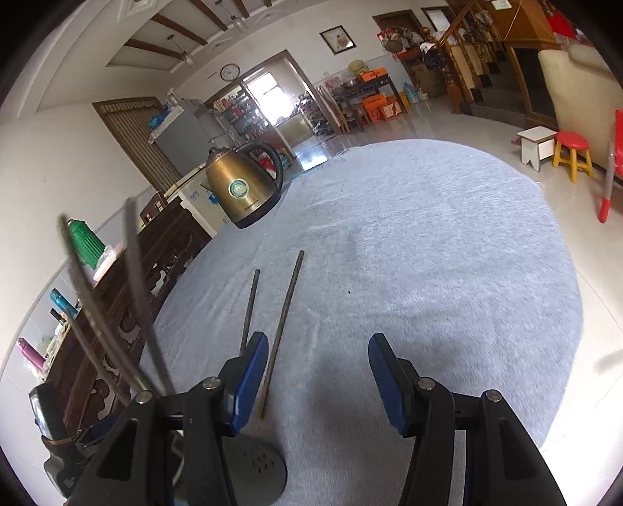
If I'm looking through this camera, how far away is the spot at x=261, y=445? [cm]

15.5 centimetres

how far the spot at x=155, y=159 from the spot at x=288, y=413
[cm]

311.6 centimetres

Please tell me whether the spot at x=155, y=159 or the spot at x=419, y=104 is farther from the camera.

The spot at x=419, y=104

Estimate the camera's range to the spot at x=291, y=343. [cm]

25.2 centimetres

